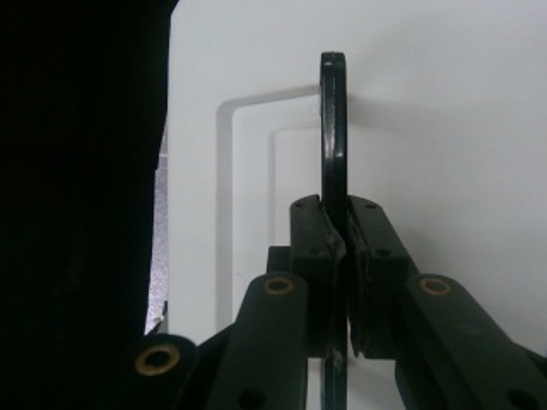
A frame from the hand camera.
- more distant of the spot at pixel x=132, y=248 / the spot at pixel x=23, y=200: the spot at pixel x=132, y=248
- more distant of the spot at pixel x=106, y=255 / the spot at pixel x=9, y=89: the spot at pixel x=106, y=255
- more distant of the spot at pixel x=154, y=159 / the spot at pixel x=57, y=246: the spot at pixel x=154, y=159
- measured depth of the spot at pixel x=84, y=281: 110.7 cm
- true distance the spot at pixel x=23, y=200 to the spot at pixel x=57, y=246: 14.9 cm
